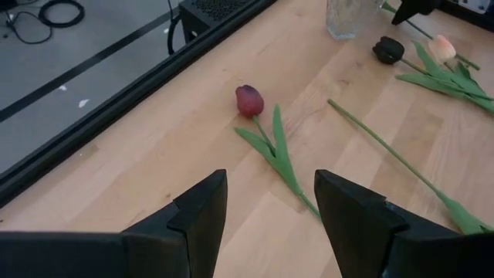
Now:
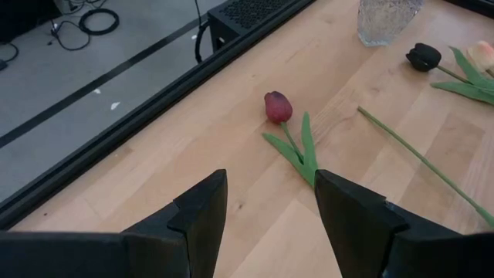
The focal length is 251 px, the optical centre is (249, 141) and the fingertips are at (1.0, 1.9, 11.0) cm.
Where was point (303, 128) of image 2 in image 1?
[275, 121]
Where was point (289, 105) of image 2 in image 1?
[261, 98]
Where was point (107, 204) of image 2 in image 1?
[72, 206]
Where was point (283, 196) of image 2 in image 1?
[257, 190]
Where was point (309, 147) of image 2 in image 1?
[280, 140]
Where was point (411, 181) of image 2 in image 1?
[378, 169]
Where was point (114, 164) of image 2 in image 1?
[79, 164]
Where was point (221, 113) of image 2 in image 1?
[192, 108]
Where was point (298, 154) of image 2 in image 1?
[270, 147]
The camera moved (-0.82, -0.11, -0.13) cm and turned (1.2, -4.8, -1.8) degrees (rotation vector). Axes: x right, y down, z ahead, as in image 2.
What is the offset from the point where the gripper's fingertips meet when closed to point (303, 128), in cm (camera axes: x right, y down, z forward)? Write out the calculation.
In image 1: (275, 121)
Lens distortion: small
Corrected for the turn = (275, 121) rotated by (-1.2, 4.8, 1.8) degrees = (297, 127)
Disparity in x = 297 - 303 = -6 px, too small to triangulate
Depth by eye ~ 31.3 cm
Right of the camera = (x - centre x) * depth / focal length = (303 - 249) * 31.3 / 251 = 6.7 cm
Down from the camera = (y - centre y) * depth / focal length = (128 - 141) * 31.3 / 251 = -1.6 cm
From the fingertips = (right, down, depth) - fingertips = (6.7, -1.6, 31.3) - (1.0, 1.9, 11.0) = (5.7, -3.5, 20.3) cm
Would closing now pinch that exact spot? no
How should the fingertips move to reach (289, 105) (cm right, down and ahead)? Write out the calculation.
In image 1: (261, 98)
Lens distortion: small
Corrected for the turn = (261, 98) rotated by (-1.2, 4.8, 1.8) degrees = (283, 104)
Disparity in x = 283 - 289 = -6 px, too small to triangulate
Depth by eye ~ 32.9 cm
Right of the camera = (x - centre x) * depth / focal length = (289 - 249) * 32.9 / 251 = 5.2 cm
Down from the camera = (y - centre y) * depth / focal length = (105 - 141) * 32.9 / 251 = -4.7 cm
From the fingertips = (right, down, depth) - fingertips = (5.2, -4.7, 32.9) - (1.0, 1.9, 11.0) = (4.2, -6.6, 21.9) cm
Would closing now pinch that exact spot? no
